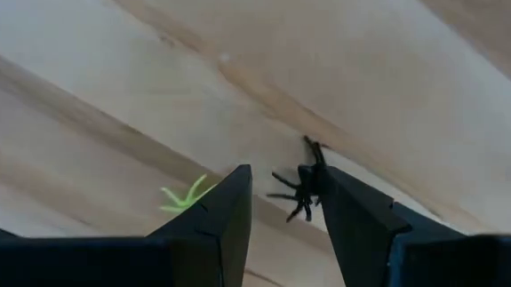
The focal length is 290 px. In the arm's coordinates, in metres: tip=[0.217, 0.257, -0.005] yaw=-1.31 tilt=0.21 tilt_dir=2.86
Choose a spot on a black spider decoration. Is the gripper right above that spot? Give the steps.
Black spider decoration: pixel (299, 195)
Where the gripper would land: (292, 169)
Error right in the image ≈ 0.004 m
Error up in the image ≈ -0.013 m
Image right, in the arm's axes = (cos(yaw), sin(yaw)) = (cos(-1.31), sin(-1.31)) = (0.258, -0.966)
Image up, in the arm's axes = (-sin(yaw), cos(yaw)) = (0.966, 0.258)
Move = error right · image right + error up · image up = 0.004 · (0.258, -0.966) + (-0.013) · (0.966, 0.258) = (-0.012, -0.007) m
Goal = tip + move = (0.217, 0.257) + (-0.012, -0.007) = (0.205, 0.250) m
Length of the move = √((-0.012)² + (-0.007)²) = 0.014 m
Lined up (within 0.02 m)? 0.014 < 0.02, so yes
